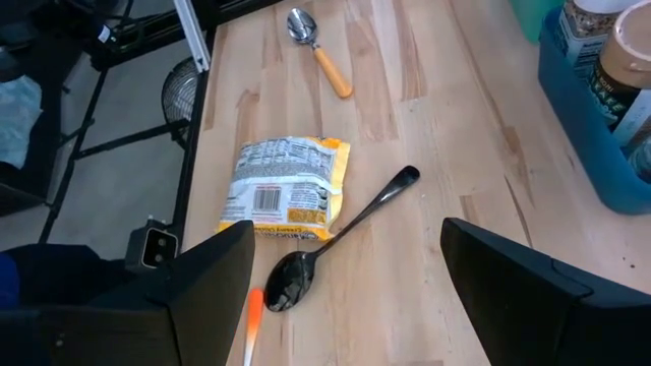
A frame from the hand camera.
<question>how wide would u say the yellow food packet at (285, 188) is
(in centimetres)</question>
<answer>12.1 centimetres</answer>
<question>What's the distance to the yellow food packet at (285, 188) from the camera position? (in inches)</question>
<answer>13.2 inches.</answer>
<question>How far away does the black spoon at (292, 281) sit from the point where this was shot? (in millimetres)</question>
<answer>Its depth is about 320 millimetres.</answer>
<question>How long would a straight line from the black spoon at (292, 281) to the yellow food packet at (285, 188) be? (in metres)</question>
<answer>Approximately 0.091 metres.</answer>
